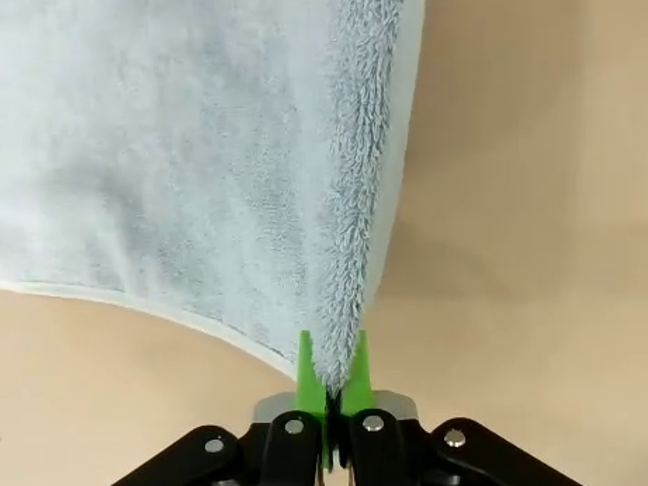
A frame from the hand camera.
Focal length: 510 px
The pale blue towel near <155, 121> closer than the point at <118, 312>? Return a boolean. Answer: true
For this image, determine the depth of the point at <402, 377>. Round it. Answer: The camera is 9 in from the point at <402, 377>.
I'd like to know which is nearer the camera: the point at <180, 209> or the tan table near <562, 160>. Answer: The tan table near <562, 160>, it seems.
How far away from the viewer does the point at <442, 34> sit? Round it. Answer: The point at <442, 34> sits about 7 in away.
